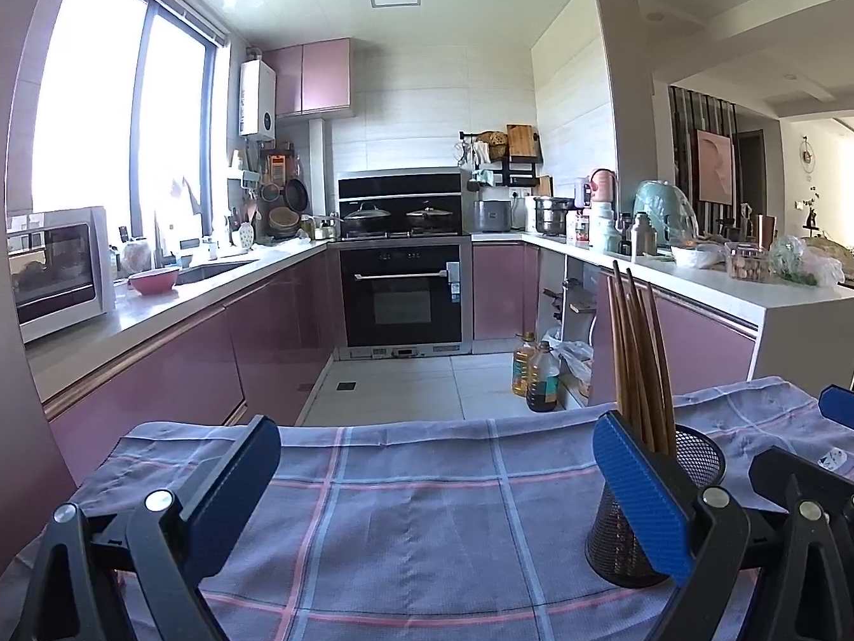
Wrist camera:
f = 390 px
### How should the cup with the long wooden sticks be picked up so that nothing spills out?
Grip the cup firmly around its side and keep it upright while lifting.

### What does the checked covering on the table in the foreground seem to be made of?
It seems to be made of woven fabric.

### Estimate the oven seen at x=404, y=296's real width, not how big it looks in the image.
81 cm, roughly.

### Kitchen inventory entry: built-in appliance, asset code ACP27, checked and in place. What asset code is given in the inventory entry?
The asset code given is ACP27.

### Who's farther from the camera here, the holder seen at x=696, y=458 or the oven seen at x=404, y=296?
The farther one is the oven.

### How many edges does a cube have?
Twelve edges

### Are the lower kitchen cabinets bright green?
No, they aren't.

